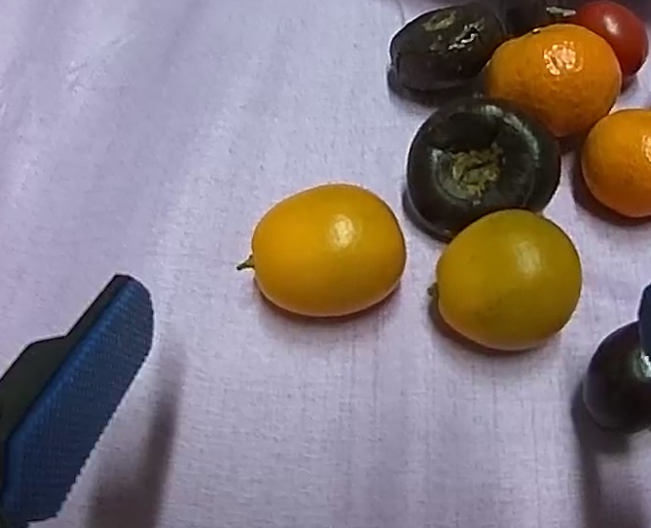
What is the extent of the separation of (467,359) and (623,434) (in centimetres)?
4.7

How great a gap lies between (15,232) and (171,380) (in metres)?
0.082

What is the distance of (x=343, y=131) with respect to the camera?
0.202 m

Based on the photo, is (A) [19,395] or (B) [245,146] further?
(B) [245,146]

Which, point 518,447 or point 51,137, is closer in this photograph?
point 518,447

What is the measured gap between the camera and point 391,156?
7.68 inches

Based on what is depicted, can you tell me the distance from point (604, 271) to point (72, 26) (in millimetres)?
246

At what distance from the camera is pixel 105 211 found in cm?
19.3

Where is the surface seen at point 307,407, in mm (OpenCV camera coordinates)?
(-5, 38, 156)

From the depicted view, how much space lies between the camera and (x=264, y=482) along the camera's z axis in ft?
0.479

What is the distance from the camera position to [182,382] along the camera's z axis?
0.161 metres

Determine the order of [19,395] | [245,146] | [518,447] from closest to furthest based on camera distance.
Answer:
[19,395] → [518,447] → [245,146]

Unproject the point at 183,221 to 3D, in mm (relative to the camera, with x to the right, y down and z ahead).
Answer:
(-45, -12, 188)

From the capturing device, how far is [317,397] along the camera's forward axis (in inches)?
6.18

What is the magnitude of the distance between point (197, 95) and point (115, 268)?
0.076 meters

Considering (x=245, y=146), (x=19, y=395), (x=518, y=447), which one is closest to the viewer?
(x=19, y=395)

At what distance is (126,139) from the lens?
20.8 centimetres

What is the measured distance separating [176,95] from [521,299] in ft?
0.488

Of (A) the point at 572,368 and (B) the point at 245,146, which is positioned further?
(B) the point at 245,146

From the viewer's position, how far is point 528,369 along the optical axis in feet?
0.503

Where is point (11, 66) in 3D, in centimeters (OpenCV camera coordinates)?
(-14.7, -8.1, 23.8)

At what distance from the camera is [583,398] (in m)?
0.147

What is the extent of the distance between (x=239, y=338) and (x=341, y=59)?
11.6cm
